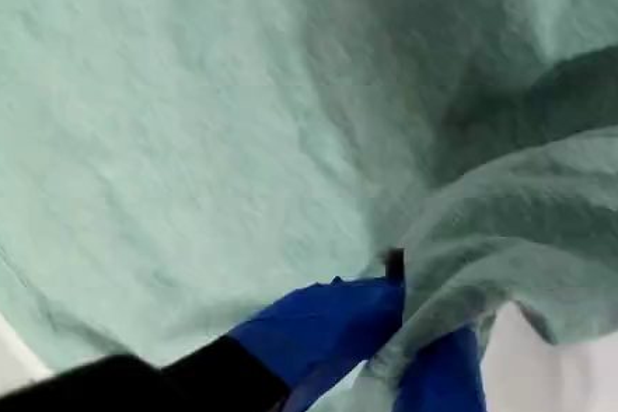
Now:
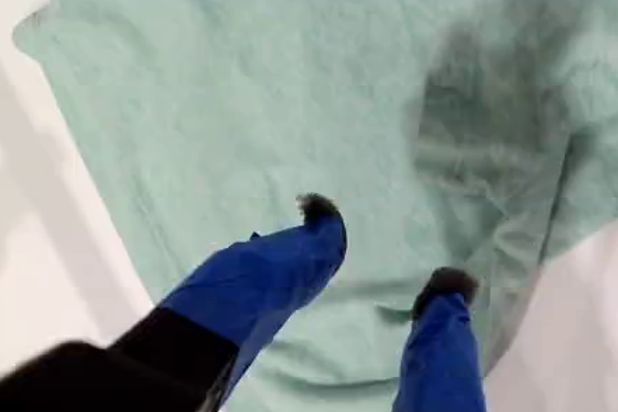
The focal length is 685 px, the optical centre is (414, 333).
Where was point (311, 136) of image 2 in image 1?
[142, 122]
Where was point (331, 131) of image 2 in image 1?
[165, 115]
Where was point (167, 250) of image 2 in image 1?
[5, 261]
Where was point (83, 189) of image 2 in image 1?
out of view
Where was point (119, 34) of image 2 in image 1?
out of view
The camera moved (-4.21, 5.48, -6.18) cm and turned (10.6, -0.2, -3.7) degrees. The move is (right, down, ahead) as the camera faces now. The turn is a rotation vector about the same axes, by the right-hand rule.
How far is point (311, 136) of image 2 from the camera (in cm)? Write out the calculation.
Same point in image 1: (142, 122)
Lens distortion: small
Corrected for the turn = (142, 122) rotated by (-10.6, 0.2, 3.7) degrees = (165, 239)
Disparity in x = 165 - 311 = -146 px
Pixels from centre = 165 - 414 = -249 px
Depth = (focal length × move right - pixels from centre × move ahead) / disparity = (685 × (-4.21) - (-249) × (-6.18)) / (-146) = (-2883.85 - 1538.82) / (-146) = -4422.67 / (-146) = 30.3 cm
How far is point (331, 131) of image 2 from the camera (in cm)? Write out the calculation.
Same point in image 1: (165, 115)
Lens distortion: small
Corrected for the turn = (165, 115) rotated by (-10.6, 0.2, 3.7) degrees = (188, 234)
Disparity in x = 188 - 331 = -143 px
Pixels from centre = 188 - 414 = -226 px
Depth = (focal length × move right - pixels from centre × move ahead) / disparity = (685 × (-4.21) - (-226) × (-6.18)) / (-143) = (-2883.85 - 1396.68) / (-143) = -4280.53 / (-143) = 29.9 cm
